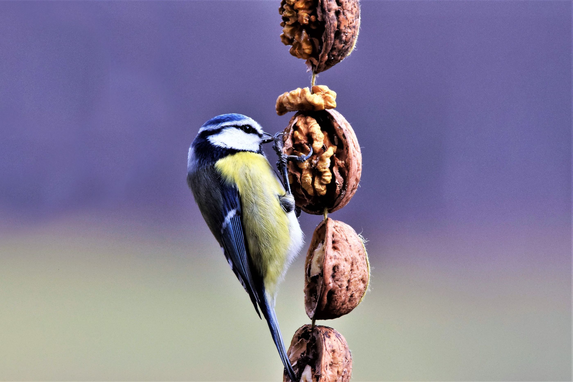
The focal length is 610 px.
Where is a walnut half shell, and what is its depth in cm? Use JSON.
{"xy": [324, 161], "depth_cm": 22.2}
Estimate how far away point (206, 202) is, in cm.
26.5
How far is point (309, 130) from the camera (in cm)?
22.4
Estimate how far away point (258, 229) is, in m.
0.261
